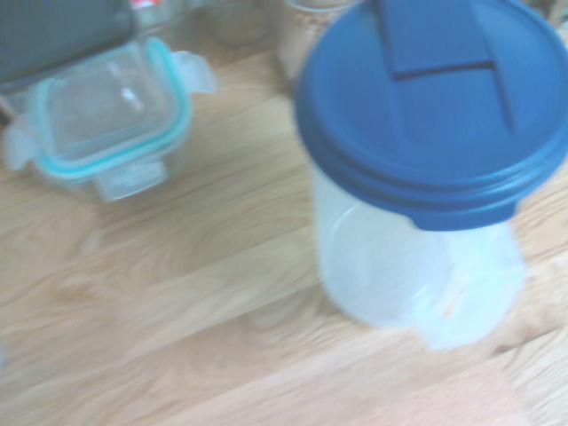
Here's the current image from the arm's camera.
Which of the surface at (x=184, y=365) and the surface at (x=252, y=129) is at the greater distance from the camera?
the surface at (x=252, y=129)
Find the depth of the surface at (x=43, y=322).
0.420 m
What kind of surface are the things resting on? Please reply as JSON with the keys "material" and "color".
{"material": "wood or wood-look", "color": "light brown"}
In this picture, how far from the camera is the teal seal at (x=106, y=112)?
0.433 m
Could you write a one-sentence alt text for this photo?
A blurry view of a clear container with a blue lid and a smaller clear container with a teal seal on a wood-grain surface.
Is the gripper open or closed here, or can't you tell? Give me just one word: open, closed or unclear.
unclear
